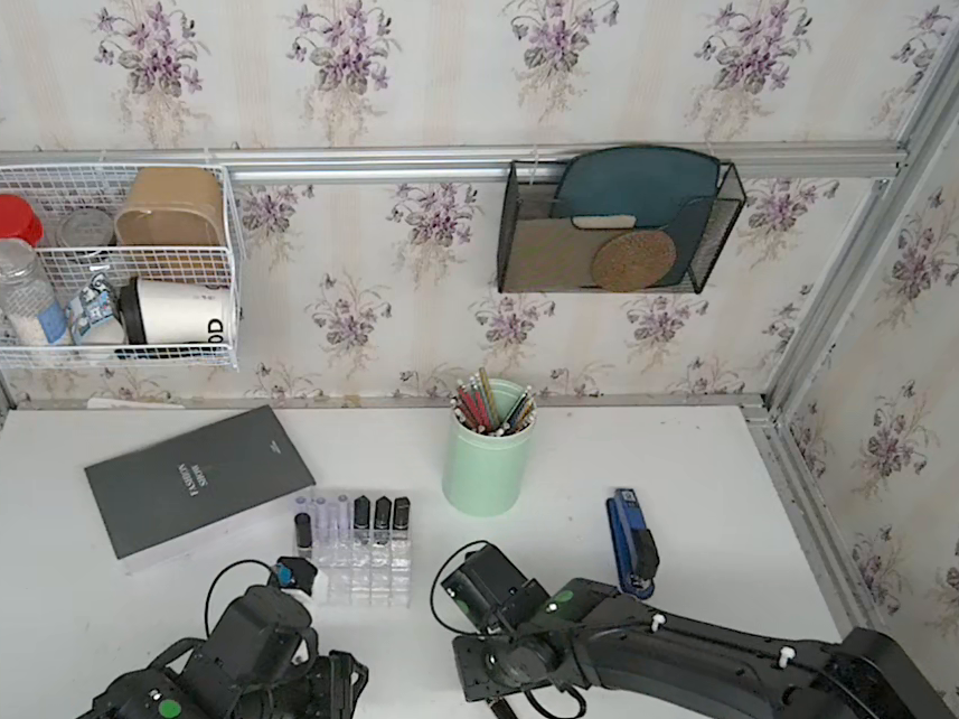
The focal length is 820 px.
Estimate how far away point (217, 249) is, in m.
0.934
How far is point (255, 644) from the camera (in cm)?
59.1
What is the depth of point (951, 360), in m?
0.935
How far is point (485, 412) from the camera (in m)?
1.055
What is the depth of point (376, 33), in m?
0.887
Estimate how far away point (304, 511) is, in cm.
98.5
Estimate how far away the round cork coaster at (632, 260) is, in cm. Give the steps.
Real size ≈ 9.6 cm
Opposite edges: (592, 272), (673, 248)
Apparent size = sqrt((673 - 592)^2 + (272 - 248)^2) = 84 px
Distance = focal length * real size / apparent size = 820 * 9.6 / 84 = 93.7 cm
